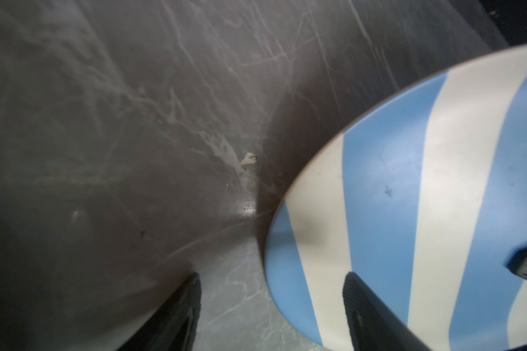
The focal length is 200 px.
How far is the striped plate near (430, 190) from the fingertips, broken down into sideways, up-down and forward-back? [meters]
0.077 right / 0.037 up / 0.020 forward
